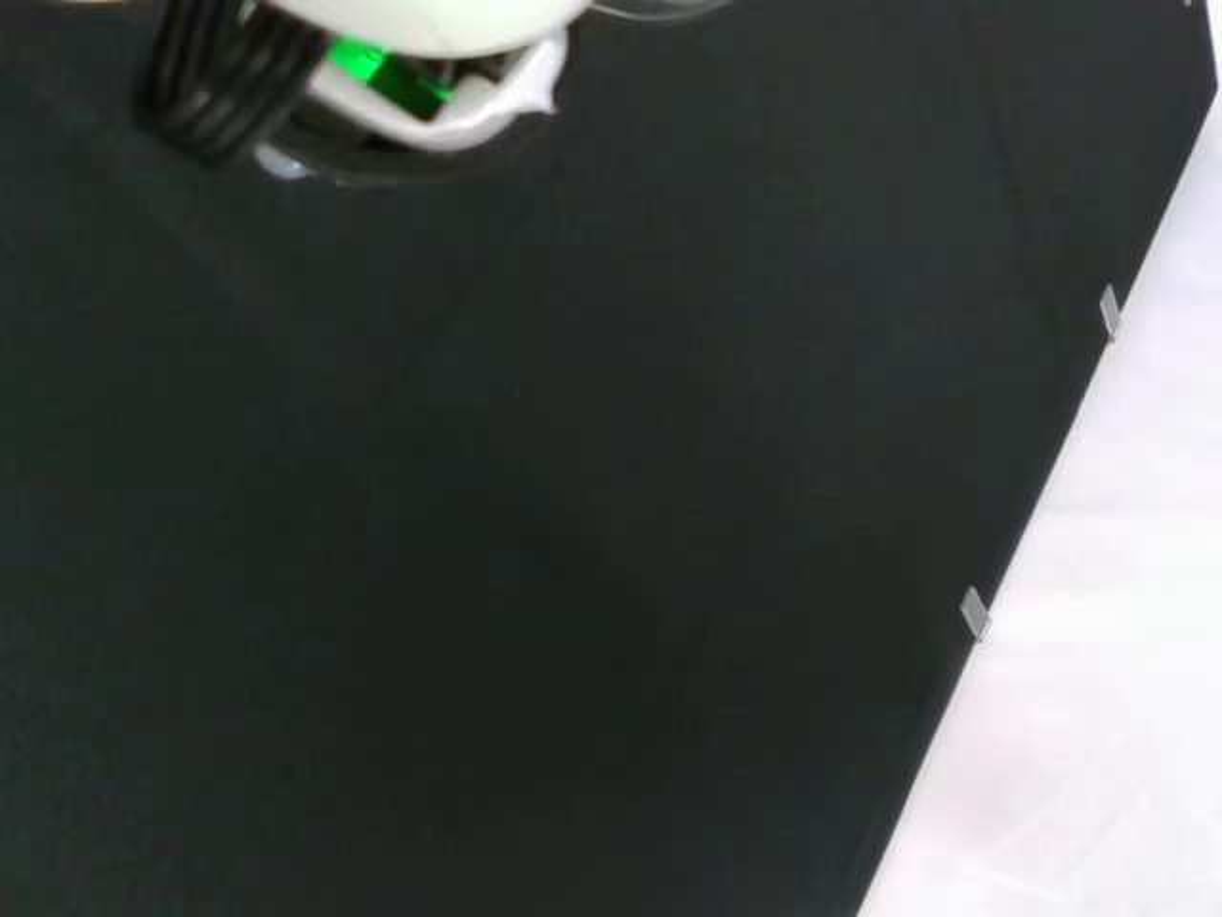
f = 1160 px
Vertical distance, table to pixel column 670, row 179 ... 0 millimetres.
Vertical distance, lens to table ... 316 millimetres.
